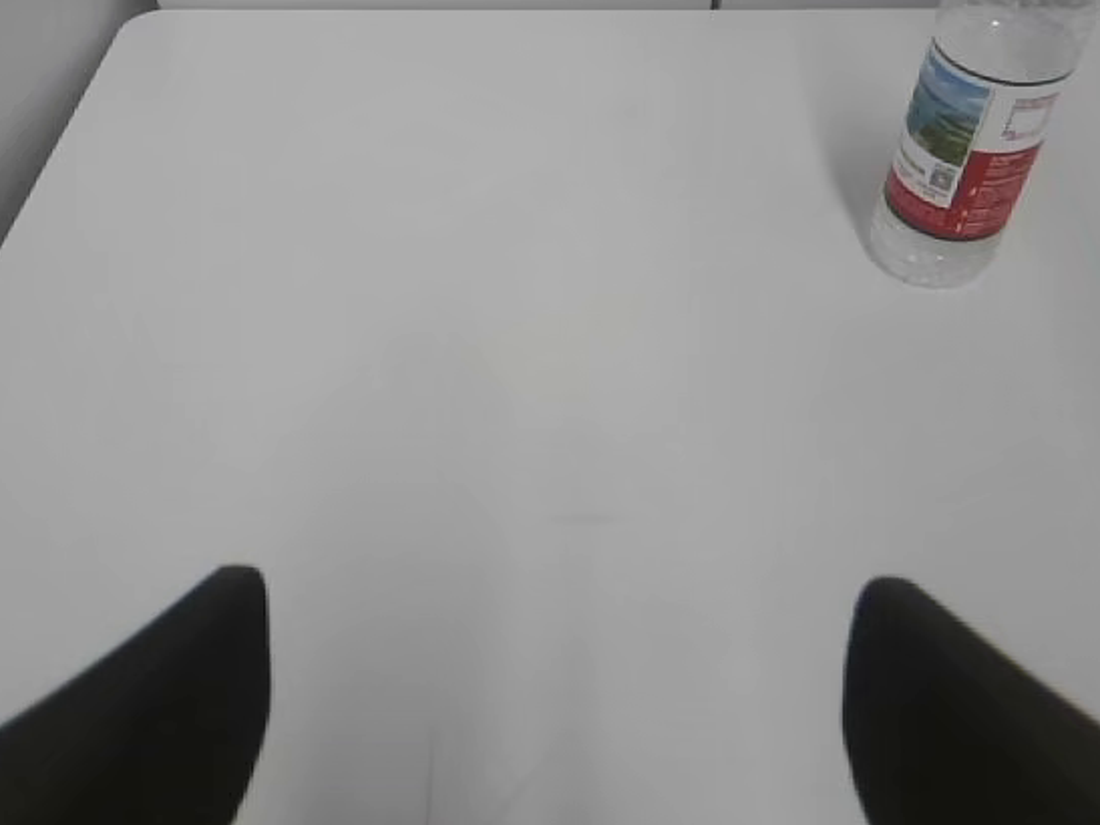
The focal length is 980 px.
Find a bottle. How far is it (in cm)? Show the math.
Location: (984, 129)
Opposite edges: (920, 70), (1052, 114)
Size in pixels = √((1052 - 920)² + (114 - 70)²) = 139 px
True size ≈ 5.6 cm
Depth = focal length × true size / size in pixels = 980 × 5.6 / 139 = 39.5 cm
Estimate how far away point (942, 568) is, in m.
0.376
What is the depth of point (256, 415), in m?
0.433
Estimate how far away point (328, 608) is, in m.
0.368
